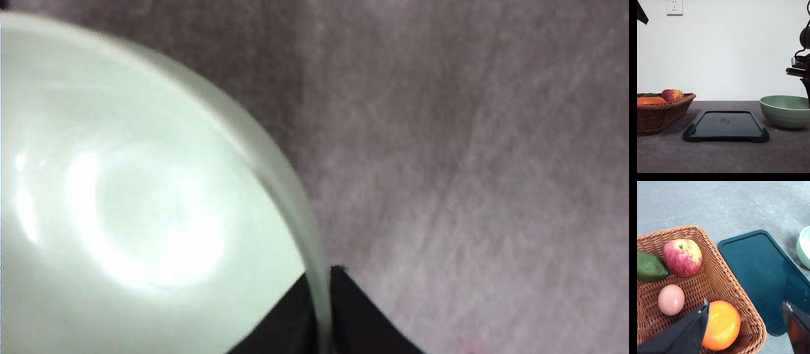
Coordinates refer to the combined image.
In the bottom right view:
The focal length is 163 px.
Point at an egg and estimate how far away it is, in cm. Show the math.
Pixel: (671, 299)
Opposite edges: (671, 284), (671, 316)
Size in pixels = 316 - 284 = 32 px
Actual size ≈ 5.6 cm
Depth = focal length · actual size / size in pixels = 163 · 5.6 / 32 = 28.5 cm
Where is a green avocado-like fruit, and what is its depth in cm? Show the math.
Pixel: (645, 265)
Opposite edges: (643, 280), (650, 253)
Size in pixels = √((650 - 643)² + (280 - 253)²) = 28 px
Actual size ≈ 5.3 cm
Depth = focal length · actual size / size in pixels = 163 · 5.3 / 28 = 30.9 cm
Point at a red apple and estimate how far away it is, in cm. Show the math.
Pixel: (683, 258)
Opposite edges: (682, 239), (682, 276)
Size in pixels = 276 - 239 = 37 px
Actual size ≈ 7.6 cm
Depth = focal length · actual size / size in pixels = 163 · 7.6 / 37 = 33.5 cm
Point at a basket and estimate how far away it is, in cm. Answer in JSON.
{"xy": [736, 300], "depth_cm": 30.6}
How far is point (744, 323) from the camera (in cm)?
29.4
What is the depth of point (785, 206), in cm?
60.5
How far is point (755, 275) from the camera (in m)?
0.402
